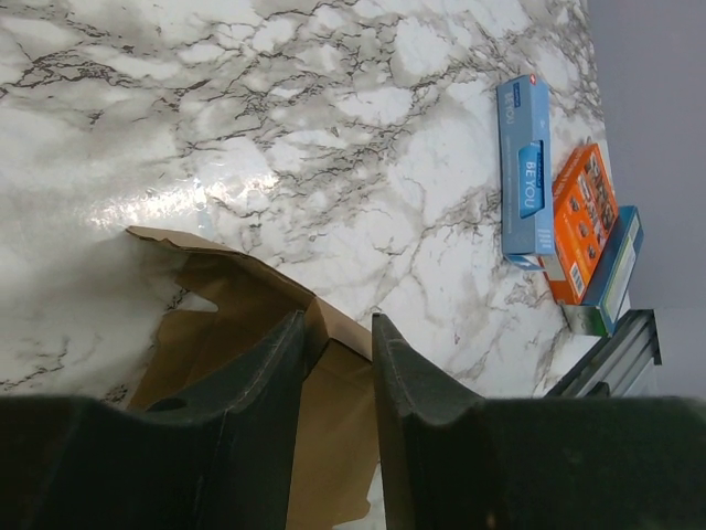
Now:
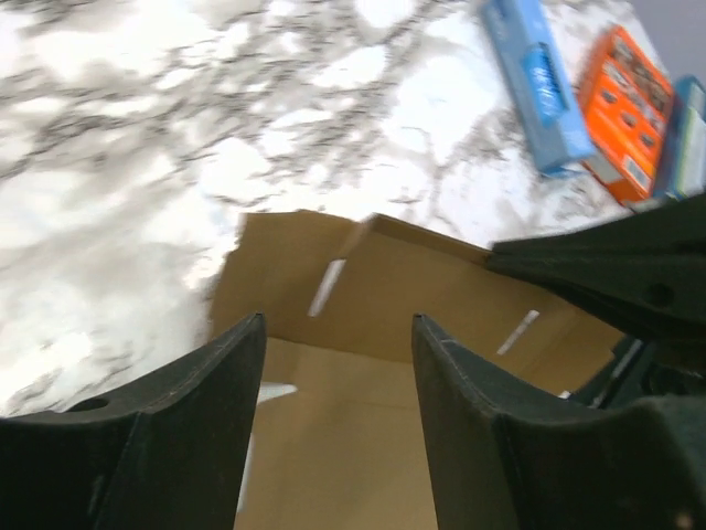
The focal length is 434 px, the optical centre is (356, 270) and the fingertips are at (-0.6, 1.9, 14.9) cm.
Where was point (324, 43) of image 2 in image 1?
[359, 70]
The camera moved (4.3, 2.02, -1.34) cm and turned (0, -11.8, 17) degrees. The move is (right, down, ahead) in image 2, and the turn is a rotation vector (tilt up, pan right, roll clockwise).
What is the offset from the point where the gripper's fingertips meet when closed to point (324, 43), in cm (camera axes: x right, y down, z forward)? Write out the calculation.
In image 1: (359, 70)
Lens distortion: small
Corrected for the turn = (359, 70) rotated by (0, 11.8, -17) degrees = (388, 63)
Disparity in x = 388 - 324 = 64 px
Pixels from centre = 388 - 356 = 32 px
Depth = (focal length * move right - pixels from centre * move ahead) / disparity = (434 * 4.3 - 32 * (-1.34)) / 64 = (1866.2 - (-42.88)) / 64 = 1909.08 / 64 = 29.8 cm
Right of the camera = (x - centre x) * depth / focal length = (324 - 356) * 29.8 / 434 = -2.2 cm
Down from the camera = (y - centre y) * depth / focal length = (43 - 270) * 29.8 / 434 = -15.6 cm
From the fingertips = (right, down, depth) - fingertips = (-2.2, -15.6, 29.8) - (-0.6, 1.9, 14.9) = (-1.6, -17.5, 14.9) cm
If I closed now, would that point be between the fingertips? no
